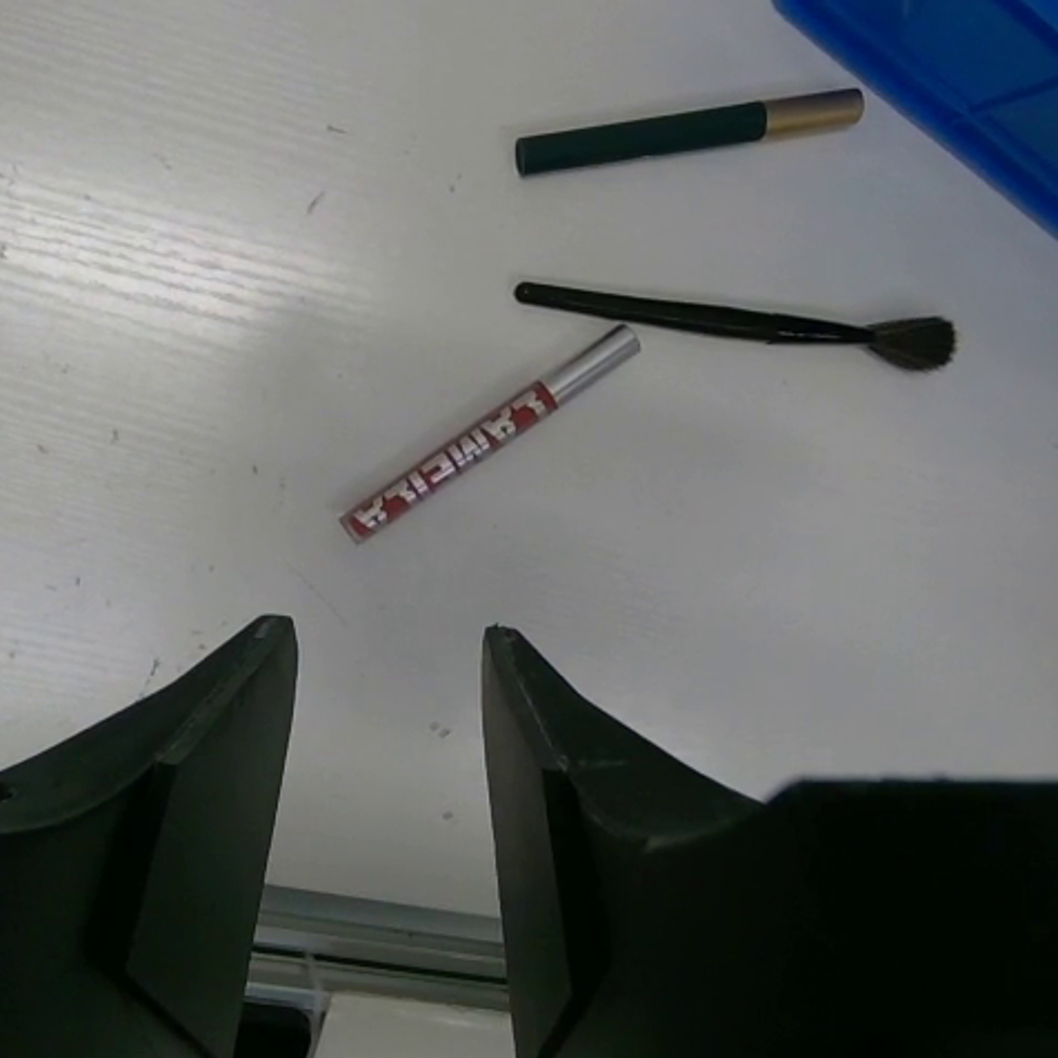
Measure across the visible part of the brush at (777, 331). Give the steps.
Actual size ≈ 14.8 cm
Endpoints: (585, 315), (955, 347)
Apparent size = √((955 − 585)² + (347 − 315)²) = 371 px
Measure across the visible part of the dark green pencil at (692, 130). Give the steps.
Actual size ≈ 13.4 cm
Endpoints: (515, 158), (862, 105)
Apparent size = √((862 − 515)² + (158 − 105)²) = 351 px
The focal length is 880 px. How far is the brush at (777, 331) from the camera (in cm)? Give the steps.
Distance = focal length × actual size / apparent size = 880 × 14.8 / 371 = 35.1 cm
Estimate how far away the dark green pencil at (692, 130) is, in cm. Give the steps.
Distance = focal length × actual size / apparent size = 880 × 13.4 / 351 = 33.6 cm
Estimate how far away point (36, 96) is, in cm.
29.1
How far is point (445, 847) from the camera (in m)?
0.377
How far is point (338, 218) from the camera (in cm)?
31.3
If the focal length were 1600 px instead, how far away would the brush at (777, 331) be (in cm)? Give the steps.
Distance = focal length × actual size / apparent size = 1600 × 14.8 / 371 = 63.8 cm
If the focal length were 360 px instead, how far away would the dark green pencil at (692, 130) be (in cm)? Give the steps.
Distance = focal length × actual size / apparent size = 360 × 13.4 / 351 = 13.7 cm
